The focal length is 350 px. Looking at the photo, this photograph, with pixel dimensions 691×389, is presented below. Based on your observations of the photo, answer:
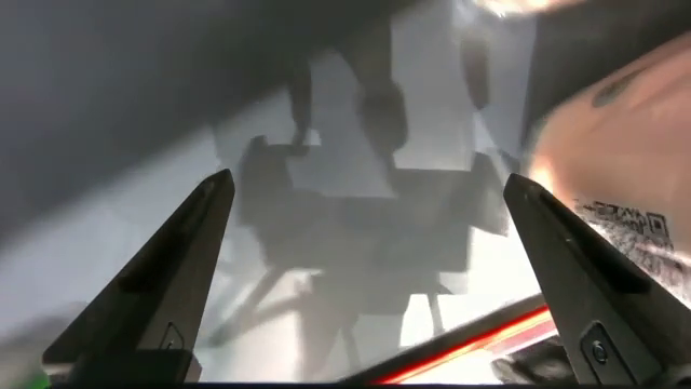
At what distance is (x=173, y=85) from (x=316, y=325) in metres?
0.133

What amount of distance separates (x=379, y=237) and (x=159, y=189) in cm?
11.0

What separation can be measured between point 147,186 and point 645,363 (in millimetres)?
191

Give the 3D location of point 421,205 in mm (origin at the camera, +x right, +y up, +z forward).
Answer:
(34, -3, 161)

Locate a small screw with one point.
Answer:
[597,349]

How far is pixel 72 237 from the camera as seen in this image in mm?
180

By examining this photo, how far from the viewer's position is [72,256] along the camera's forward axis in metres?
0.180

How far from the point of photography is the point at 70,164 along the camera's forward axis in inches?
7.03

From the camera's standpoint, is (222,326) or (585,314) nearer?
(585,314)

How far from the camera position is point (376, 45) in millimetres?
161

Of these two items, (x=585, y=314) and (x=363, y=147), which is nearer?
(x=585, y=314)

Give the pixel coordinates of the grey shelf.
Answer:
(356, 119)

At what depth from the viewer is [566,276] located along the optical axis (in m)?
0.090

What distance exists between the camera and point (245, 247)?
17.0 cm

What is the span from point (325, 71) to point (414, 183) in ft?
0.213

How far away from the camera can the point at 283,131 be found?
0.546 ft

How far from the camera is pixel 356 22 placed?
0.527ft

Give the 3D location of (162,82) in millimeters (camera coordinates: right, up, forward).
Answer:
(-89, 57, 171)

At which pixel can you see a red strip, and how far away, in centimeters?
(475, 340), 16.1 centimeters
